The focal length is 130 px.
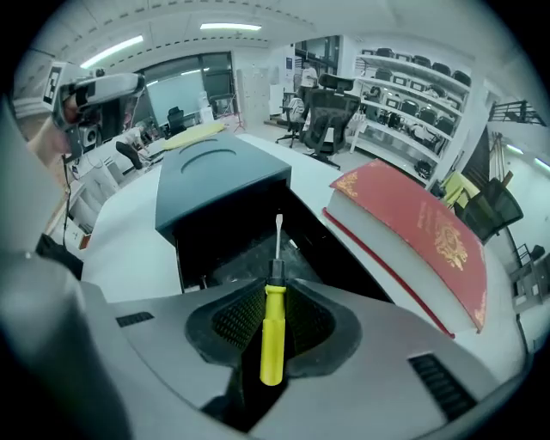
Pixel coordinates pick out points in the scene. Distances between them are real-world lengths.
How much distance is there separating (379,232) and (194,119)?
5.12 m

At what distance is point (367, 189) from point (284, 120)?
260.6 centimetres

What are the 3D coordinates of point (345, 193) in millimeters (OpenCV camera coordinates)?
(80, -25, 138)

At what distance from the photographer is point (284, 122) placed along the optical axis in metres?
2.11

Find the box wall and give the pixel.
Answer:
(232, 241)

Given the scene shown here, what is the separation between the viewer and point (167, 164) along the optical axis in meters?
0.18

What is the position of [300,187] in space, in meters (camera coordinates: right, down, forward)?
(0.045, -0.051, 0.232)

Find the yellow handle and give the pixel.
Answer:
(272, 332)

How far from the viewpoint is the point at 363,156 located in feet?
7.00

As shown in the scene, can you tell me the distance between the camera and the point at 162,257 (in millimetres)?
157

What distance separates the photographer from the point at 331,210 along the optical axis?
17.4cm

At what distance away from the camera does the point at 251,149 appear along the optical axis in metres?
0.19

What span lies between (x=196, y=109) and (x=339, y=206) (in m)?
5.09

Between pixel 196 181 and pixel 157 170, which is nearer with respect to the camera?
pixel 196 181

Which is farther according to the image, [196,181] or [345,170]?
[345,170]

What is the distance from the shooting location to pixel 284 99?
377.5 cm

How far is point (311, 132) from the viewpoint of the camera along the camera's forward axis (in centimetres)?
126.5

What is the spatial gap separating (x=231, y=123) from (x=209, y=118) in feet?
2.30
